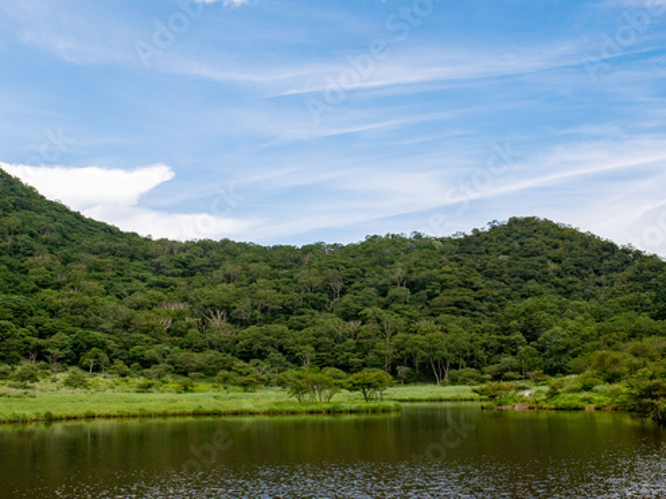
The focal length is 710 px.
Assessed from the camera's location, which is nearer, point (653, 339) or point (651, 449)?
point (651, 449)

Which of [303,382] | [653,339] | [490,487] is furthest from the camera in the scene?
[653,339]

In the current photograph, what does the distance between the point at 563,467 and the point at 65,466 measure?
18.1 metres

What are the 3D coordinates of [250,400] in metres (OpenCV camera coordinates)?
(-6.92, 12.58, 58.96)

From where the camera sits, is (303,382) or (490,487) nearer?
(490,487)

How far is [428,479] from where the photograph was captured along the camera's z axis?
23.0m

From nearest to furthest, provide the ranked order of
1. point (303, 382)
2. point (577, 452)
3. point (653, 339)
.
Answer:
point (577, 452) → point (303, 382) → point (653, 339)

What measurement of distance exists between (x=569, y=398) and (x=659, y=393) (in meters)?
13.7

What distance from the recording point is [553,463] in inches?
1025

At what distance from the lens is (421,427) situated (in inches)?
1707

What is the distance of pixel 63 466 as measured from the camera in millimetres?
26315

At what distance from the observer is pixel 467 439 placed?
115 ft

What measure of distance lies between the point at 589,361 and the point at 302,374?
101ft

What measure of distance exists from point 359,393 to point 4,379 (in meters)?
34.0

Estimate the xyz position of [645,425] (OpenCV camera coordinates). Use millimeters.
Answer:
(17999, 10258, 42444)

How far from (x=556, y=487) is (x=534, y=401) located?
141ft

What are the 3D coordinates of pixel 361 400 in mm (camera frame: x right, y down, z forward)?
(2441, 13660, 64585)

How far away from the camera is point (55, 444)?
1310 inches

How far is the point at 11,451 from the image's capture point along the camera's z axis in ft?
99.9

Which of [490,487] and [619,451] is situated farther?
[619,451]

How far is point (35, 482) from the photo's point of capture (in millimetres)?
22658

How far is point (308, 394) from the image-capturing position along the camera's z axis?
207ft

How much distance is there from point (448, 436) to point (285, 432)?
9.60 meters
